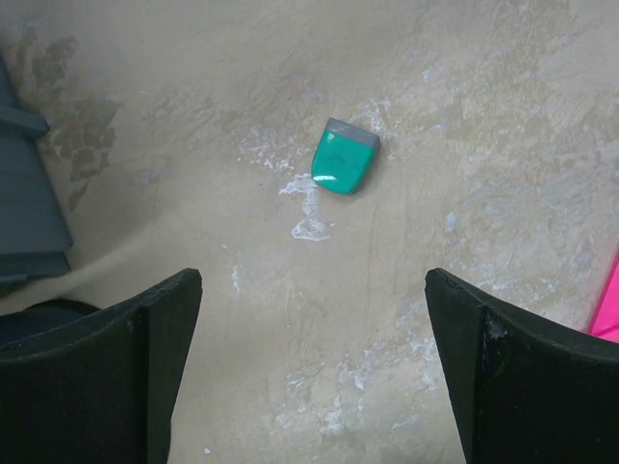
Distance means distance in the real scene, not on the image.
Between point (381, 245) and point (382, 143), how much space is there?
8.2 centimetres

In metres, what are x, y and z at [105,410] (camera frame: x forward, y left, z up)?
(0.082, 0.046, -0.038)

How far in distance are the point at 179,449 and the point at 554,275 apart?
359 millimetres

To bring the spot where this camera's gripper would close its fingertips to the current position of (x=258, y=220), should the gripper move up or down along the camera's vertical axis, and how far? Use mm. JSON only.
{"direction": "up", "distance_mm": 30}

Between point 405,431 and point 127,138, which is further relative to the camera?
point 127,138

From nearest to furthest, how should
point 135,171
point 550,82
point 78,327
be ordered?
point 78,327 → point 550,82 → point 135,171

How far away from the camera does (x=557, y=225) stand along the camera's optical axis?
27.9 centimetres

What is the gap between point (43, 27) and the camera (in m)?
0.385

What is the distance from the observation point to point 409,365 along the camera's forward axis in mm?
305

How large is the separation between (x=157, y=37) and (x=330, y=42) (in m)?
0.168

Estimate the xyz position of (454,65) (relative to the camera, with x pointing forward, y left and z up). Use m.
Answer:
(0.295, -0.108, 0.135)

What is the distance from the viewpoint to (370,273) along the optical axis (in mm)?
311

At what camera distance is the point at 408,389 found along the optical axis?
1.000 ft

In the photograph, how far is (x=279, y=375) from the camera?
330mm

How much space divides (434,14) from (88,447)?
0.342 m

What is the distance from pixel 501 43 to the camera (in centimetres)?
28.7

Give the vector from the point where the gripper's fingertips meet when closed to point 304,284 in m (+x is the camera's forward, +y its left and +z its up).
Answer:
(0.174, 0.009, -0.025)

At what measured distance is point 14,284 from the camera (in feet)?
1.299

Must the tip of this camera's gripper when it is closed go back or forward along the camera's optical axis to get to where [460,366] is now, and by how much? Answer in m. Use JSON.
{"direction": "back", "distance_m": 0.035}

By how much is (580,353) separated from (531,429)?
2.2cm

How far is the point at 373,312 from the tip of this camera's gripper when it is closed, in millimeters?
175

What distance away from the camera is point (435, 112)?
29.8 centimetres

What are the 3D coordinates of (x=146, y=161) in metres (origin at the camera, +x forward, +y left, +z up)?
(0.358, 0.161, 0.071)

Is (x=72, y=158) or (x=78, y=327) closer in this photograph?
(x=78, y=327)

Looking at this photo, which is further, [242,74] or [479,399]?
[242,74]

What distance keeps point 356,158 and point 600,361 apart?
0.244 metres

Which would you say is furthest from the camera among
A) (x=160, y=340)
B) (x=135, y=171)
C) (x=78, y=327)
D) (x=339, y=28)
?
(x=135, y=171)
